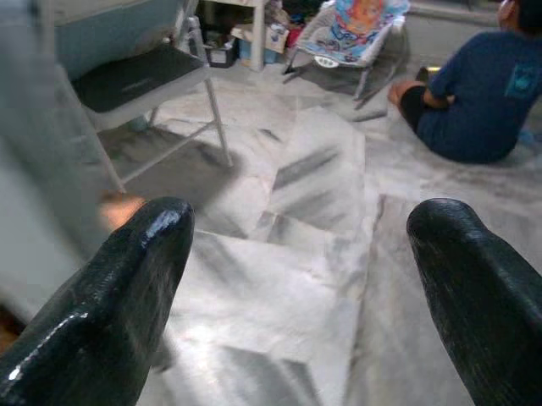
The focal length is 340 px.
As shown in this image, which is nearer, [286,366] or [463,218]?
[463,218]

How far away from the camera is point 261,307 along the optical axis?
2.871 feet

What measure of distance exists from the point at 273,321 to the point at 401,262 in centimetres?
42.0

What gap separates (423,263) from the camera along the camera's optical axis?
0.09 meters

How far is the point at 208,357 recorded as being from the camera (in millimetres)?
785

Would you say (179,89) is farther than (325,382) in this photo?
Yes

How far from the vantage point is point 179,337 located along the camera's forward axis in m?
0.81

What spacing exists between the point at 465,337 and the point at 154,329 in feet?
0.22

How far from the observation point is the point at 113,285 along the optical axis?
62mm

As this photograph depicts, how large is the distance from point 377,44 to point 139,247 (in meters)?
1.70

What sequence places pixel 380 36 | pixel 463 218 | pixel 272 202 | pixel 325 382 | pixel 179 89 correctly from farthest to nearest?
pixel 380 36
pixel 272 202
pixel 179 89
pixel 325 382
pixel 463 218

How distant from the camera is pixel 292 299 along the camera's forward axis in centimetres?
89.6

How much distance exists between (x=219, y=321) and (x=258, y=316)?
0.10 m

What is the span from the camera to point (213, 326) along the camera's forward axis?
83.3cm

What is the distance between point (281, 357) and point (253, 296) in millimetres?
165

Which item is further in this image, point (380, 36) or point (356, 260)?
point (380, 36)

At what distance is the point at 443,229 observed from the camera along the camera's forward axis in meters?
0.09

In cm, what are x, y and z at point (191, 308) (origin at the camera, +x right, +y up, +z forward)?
(-19.7, -27.4, 86.0)

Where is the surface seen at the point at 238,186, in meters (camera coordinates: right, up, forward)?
(-0.109, 0.042, 1.163)

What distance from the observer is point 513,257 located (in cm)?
7.1

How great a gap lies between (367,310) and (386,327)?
0.06 meters

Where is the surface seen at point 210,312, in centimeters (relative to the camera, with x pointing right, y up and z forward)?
(-15.0, -28.3, 85.5)

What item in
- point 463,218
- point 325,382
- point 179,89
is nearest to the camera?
point 463,218
